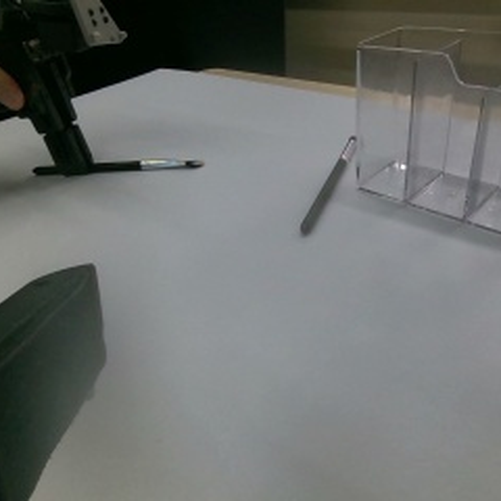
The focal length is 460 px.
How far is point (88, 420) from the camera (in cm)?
19.4
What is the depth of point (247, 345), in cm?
22.1
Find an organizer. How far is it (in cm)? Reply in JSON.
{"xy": [476, 99], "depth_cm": 24.4}
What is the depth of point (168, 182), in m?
0.371
